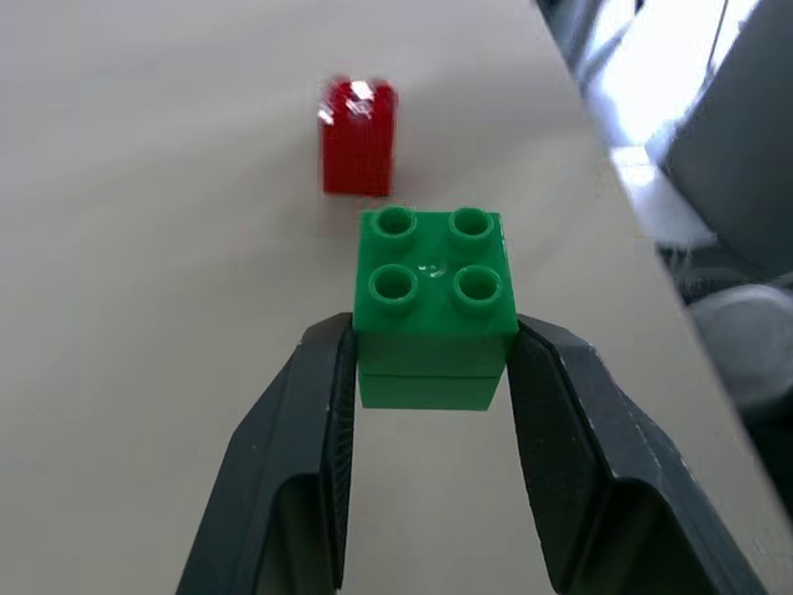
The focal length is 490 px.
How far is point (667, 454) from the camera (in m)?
0.062
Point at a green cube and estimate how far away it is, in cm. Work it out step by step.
Location: (435, 290)
Edges: (355, 306), (514, 309)
Size in the image = √((514 − 355)² + (309 − 306)²) = 159 px
Physical size ≈ 3.0 cm
Depth = focal length × physical size ÷ size in the image = 490 × 3.0 ÷ 159 = 9.2 cm
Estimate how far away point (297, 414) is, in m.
0.067
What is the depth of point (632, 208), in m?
0.230
